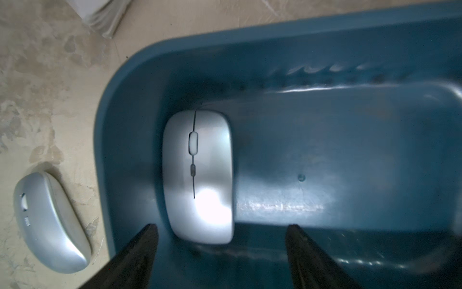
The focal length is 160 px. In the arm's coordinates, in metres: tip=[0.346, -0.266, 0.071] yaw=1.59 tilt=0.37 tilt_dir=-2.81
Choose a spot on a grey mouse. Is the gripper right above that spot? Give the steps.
Grey mouse: pixel (50, 228)
Spot straight below the gripper: (227, 212)
Offset right in the picture ≈ -0.171 m
Offset up in the picture ≈ -0.034 m
Picture right, in the arm's axes = (cos(yaw), sin(yaw)) = (cos(1.59), sin(1.59)) = (-0.019, 1.000)
Picture up, in the arm's axes = (-sin(yaw), cos(yaw)) = (-1.000, -0.019)
Move = offset right × picture right + offset up × picture up = -0.171 × (-0.019, 1.000) + (-0.034) × (-1.000, -0.019) = (0.037, -0.170) m
Goal = tip + move = (0.346, -0.266) + (0.037, -0.170) = (0.383, -0.436) m
Length of the move = √(0.037² + (-0.170)²) = 0.174 m
Lined up (within 0.02 m)? 0.174 ≥ 0.02, so no
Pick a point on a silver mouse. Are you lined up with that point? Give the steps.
Silver mouse: pixel (196, 146)
Spot straight below the gripper: (227, 212)
Offset right in the picture ≈ -0.022 m
Offset up in the picture ≈ 0.044 m
Picture right, in the arm's axes = (cos(yaw), sin(yaw)) = (cos(1.59), sin(1.59)) = (-0.019, 1.000)
Picture up, in the arm's axes = (-sin(yaw), cos(yaw)) = (-1.000, -0.019)
Move = offset right × picture right + offset up × picture up = -0.022 × (-0.019, 1.000) + 0.044 × (-1.000, -0.019) = (-0.044, -0.023) m
Goal = tip + move = (0.346, -0.266) + (-0.044, -0.023) = (0.302, -0.289) m
Length of the move = √((-0.044)² + (-0.023)²) = 0.050 m
Lined up (within 0.02 m)? 0.050 ≥ 0.02, so no
